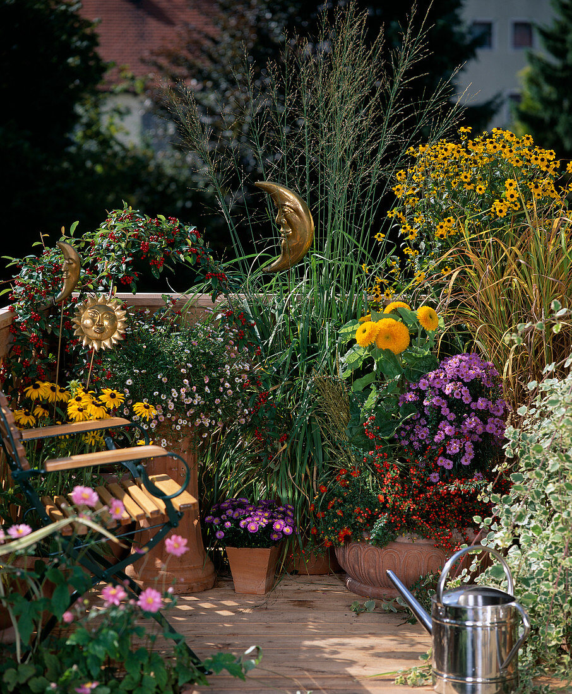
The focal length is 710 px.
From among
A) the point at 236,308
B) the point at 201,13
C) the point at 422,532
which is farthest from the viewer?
the point at 201,13

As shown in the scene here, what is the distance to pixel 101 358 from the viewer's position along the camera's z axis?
290 centimetres

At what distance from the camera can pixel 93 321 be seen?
272cm

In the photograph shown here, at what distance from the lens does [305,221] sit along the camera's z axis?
3.09 meters

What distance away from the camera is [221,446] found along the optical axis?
10.2 feet

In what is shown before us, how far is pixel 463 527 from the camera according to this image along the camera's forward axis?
265cm

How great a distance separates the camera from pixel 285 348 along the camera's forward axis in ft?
10.5

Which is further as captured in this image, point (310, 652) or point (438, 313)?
point (438, 313)

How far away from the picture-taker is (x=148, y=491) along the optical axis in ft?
7.39

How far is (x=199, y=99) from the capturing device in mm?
9547

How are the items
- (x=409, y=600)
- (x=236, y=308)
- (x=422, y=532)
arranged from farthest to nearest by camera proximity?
(x=236, y=308), (x=422, y=532), (x=409, y=600)

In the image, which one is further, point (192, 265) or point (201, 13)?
point (201, 13)

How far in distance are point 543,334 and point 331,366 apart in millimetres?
881

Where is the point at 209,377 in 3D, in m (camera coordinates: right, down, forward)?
(-0.31, 0.12, 2.81)

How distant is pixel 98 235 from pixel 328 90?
50.3 inches

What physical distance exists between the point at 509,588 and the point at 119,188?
9.19 meters

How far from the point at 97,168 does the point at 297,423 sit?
8973mm

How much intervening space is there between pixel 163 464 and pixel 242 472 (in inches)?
15.4

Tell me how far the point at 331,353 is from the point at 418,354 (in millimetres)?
415

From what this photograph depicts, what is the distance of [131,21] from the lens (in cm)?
1619

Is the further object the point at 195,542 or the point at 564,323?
the point at 195,542

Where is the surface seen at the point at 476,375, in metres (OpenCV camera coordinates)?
(0.72, 0.11, 2.68)

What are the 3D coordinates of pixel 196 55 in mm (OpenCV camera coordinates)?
(-1234, -4006, 9695)
